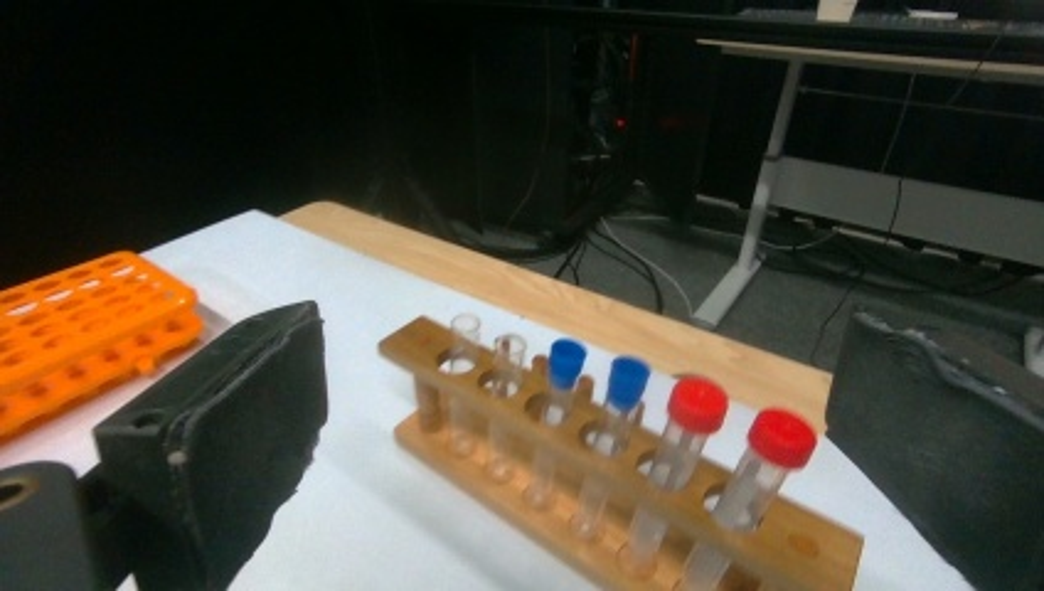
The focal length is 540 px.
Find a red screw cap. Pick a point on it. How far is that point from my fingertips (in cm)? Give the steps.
Where the fingertips would meet: at (563, 325), depth ≈ 11.2 cm
Red screw cap: at (698, 405), depth ≈ 19.6 cm
Ahead = object depth − fingertip depth = 19.6 − 11.2 = 8.4 cm
Right of the fingertips ≈ 5.6 cm
Down from the fingertips ≈ 3.4 cm
Distance = √(ahead² + right² + down²) = √(8.4² + 5.6² + 3.4²) = 10.7 cm
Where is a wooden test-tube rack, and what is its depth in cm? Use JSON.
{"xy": [799, 552], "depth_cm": 19.7}
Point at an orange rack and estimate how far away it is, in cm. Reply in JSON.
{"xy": [97, 318], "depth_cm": 38.3}
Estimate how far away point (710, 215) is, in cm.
212.8
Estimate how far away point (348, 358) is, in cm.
42.1
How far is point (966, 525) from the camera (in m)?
0.07
